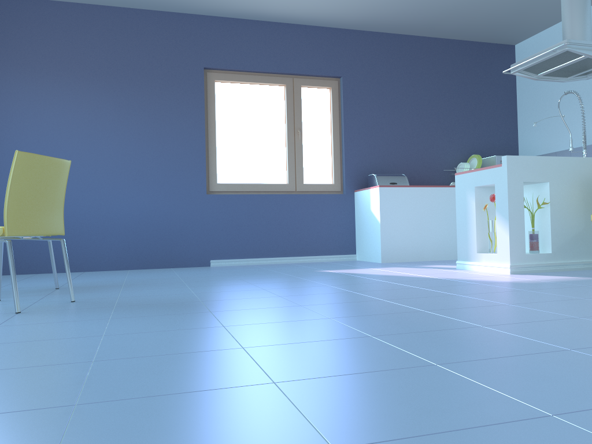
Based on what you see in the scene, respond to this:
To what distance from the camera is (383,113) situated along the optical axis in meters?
5.64

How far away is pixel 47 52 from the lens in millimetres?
4681

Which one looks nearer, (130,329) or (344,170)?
(130,329)

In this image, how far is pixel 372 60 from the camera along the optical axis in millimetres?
5615

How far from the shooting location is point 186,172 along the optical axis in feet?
16.4

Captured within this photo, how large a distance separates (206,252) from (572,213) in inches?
126

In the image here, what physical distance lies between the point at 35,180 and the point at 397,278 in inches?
85.8

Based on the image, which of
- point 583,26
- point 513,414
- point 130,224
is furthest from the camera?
point 130,224

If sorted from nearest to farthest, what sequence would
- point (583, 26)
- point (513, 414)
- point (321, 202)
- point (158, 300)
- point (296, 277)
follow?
point (513, 414) < point (158, 300) < point (296, 277) < point (583, 26) < point (321, 202)

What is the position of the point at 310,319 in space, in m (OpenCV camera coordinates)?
(0.05, 0.35, 1.86)

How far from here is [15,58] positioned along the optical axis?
4.60m

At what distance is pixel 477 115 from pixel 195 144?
3284 millimetres

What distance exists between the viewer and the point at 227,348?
1421 millimetres

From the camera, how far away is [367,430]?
812 millimetres

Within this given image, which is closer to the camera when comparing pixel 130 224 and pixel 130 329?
pixel 130 329

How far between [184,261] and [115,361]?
12.2 ft

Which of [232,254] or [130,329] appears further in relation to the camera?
[232,254]

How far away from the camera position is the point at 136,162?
4.88 metres

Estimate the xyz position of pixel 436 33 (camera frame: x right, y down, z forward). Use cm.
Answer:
(157, -211, 574)

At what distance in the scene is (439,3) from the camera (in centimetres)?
496

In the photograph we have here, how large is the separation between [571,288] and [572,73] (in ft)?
7.89

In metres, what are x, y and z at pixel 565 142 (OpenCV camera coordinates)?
(2.87, -0.85, 5.46)

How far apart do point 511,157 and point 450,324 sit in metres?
2.16
